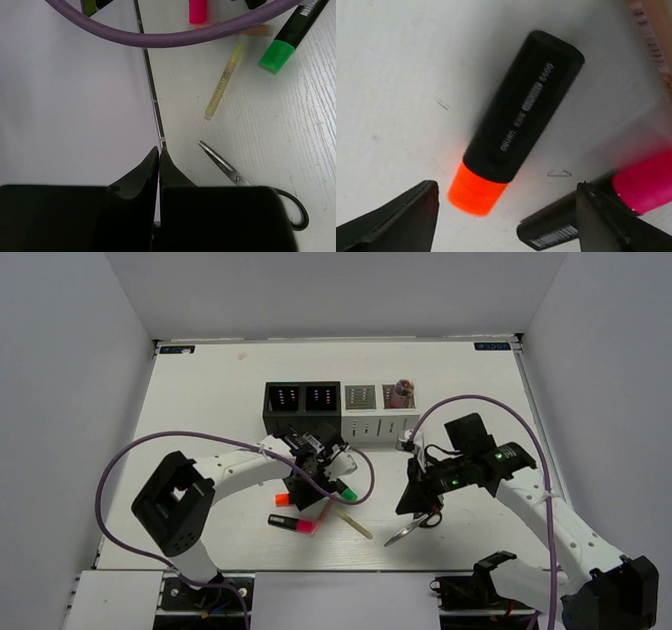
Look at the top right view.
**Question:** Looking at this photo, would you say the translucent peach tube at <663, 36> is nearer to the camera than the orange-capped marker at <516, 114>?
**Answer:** Yes.

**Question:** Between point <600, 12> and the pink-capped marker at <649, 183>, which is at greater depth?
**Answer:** pink-capped marker at <649, 183>

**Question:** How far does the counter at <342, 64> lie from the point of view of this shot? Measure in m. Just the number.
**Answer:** 0.166

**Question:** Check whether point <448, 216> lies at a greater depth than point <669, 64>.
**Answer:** Yes.

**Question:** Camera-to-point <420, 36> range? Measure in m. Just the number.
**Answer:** 0.150

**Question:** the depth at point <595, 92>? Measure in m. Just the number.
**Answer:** 0.151

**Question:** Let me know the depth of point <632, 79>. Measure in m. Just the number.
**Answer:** 0.144

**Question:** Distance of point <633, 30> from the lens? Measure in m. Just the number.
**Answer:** 0.132

